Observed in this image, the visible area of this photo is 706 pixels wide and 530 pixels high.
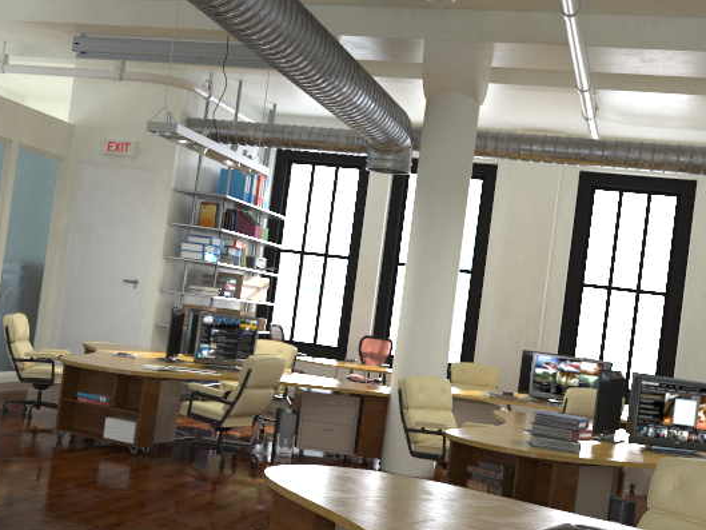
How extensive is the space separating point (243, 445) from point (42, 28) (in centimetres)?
506

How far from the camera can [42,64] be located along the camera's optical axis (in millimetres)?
16665

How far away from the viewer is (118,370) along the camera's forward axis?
32.5ft

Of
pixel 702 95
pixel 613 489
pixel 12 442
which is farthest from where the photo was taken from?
pixel 702 95

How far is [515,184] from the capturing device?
704 inches

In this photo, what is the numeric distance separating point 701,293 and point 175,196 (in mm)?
7515

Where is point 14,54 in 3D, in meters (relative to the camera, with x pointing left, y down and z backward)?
(4.53, -2.83, -15.38)

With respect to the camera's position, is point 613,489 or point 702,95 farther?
point 702,95

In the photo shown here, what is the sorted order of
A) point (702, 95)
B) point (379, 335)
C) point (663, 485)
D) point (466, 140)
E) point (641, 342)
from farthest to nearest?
point (641, 342) → point (379, 335) → point (702, 95) → point (466, 140) → point (663, 485)

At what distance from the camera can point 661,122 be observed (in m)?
16.2

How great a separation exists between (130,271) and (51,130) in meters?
2.13

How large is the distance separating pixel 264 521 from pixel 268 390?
247 centimetres

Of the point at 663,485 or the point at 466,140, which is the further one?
the point at 466,140

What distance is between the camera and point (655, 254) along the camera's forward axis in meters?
25.3

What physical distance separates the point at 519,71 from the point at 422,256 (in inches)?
132

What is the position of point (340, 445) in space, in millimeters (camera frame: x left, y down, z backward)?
(136, 1782, -11835)

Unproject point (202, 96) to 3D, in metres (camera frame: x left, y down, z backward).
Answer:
(1.98, -2.21, -15.41)

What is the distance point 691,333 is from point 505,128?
153 inches

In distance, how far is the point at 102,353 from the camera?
11669mm

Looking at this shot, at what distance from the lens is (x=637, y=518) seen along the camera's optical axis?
36.0 ft

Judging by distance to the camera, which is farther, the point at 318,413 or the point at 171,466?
the point at 318,413

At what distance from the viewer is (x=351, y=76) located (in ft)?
34.7

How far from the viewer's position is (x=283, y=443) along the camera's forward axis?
11.6 meters
